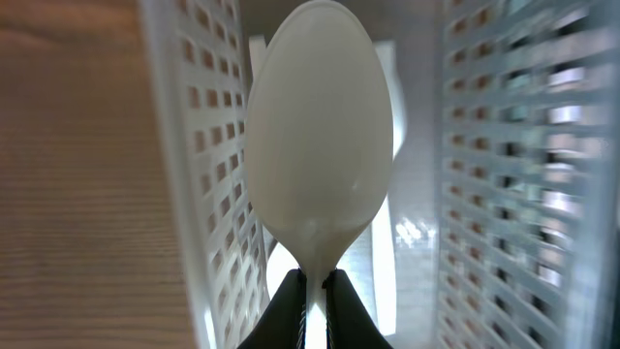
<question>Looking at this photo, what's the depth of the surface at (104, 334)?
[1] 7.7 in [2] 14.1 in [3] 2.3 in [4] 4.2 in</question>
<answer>1</answer>
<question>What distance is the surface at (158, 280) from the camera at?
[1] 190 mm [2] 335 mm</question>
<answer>1</answer>
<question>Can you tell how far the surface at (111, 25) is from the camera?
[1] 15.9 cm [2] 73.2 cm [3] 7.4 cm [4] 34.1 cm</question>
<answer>1</answer>
